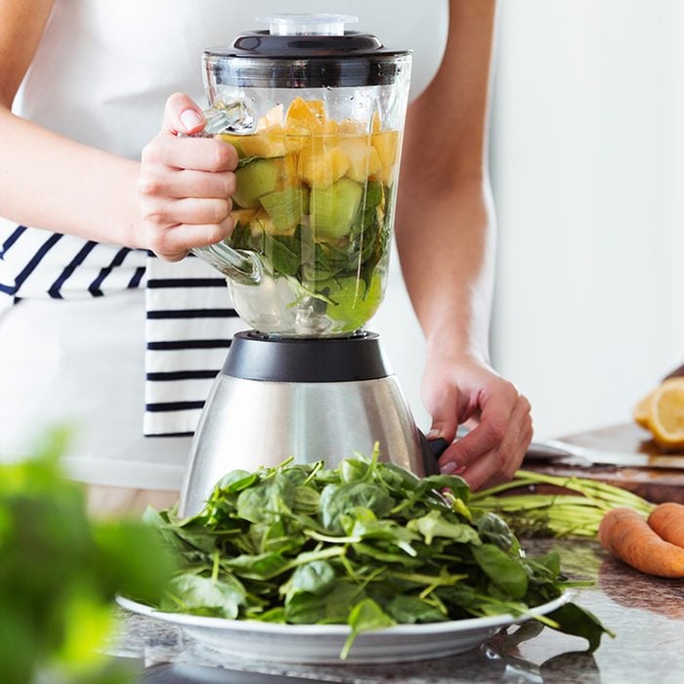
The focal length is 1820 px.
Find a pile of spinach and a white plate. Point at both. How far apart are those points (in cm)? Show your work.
Pile of spinach: at (357, 552), depth ≈ 107.8 cm
White plate: at (335, 638), depth ≈ 106.5 cm
Offset across the image ≈ 5.0 cm
Depth offset = 107.8 - 106.5 = 1.3 cm
Distance = √(offset across the image² + depth offset²) = √(5.0² + 1.3²) = 5.2 cm
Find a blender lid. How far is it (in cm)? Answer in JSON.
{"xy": [305, 55], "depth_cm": 122.4}
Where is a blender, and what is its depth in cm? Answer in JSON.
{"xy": [304, 253], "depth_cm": 124.8}
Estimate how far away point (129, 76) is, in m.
1.566
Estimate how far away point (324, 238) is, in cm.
124.6
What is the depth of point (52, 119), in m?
1.598
